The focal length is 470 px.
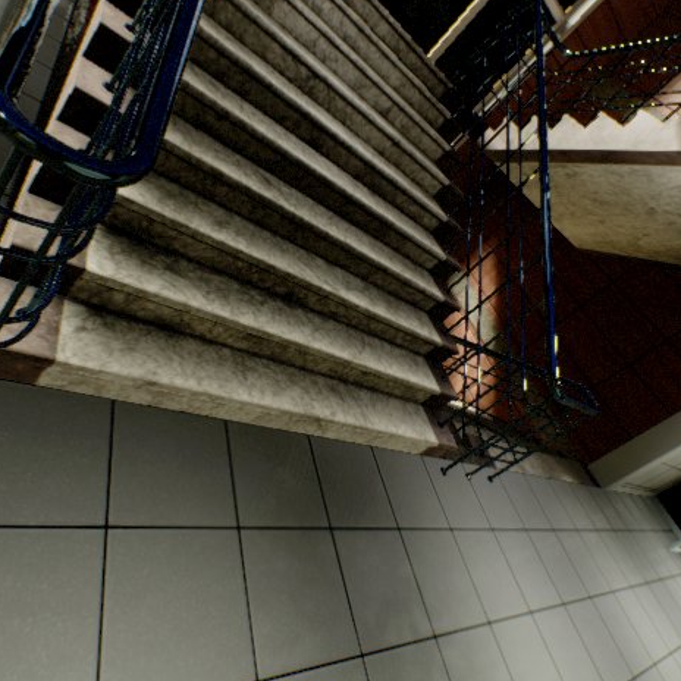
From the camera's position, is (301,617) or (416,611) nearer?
(301,617)

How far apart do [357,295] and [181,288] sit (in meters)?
1.10

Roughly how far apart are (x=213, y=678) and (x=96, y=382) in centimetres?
107

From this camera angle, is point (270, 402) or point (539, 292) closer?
point (270, 402)

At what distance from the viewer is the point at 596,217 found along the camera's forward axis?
4.96 meters

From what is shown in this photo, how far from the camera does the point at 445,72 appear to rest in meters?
6.43

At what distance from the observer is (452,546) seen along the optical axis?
2814 mm

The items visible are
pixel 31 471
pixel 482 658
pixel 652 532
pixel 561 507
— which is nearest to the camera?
pixel 31 471

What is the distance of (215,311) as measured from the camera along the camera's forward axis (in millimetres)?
2096

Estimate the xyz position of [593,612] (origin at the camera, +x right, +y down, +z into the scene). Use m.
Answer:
(1.85, 1.96, 3.46)

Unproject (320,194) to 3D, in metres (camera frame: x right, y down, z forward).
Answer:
(-0.11, -0.89, 2.79)

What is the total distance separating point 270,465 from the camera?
2.26m

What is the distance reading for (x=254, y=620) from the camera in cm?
176

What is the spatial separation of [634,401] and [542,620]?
11.4 ft

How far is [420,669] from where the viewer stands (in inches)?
83.2

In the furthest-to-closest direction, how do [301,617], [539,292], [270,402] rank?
[539,292], [270,402], [301,617]

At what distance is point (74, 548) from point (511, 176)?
4.93 meters

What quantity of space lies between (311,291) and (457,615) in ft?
6.03

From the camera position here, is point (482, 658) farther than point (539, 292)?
No

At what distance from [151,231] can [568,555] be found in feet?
12.6

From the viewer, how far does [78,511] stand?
62.8 inches

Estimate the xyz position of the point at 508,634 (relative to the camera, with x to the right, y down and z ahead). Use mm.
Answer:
(934, 1605, 2658)

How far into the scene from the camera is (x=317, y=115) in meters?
2.73
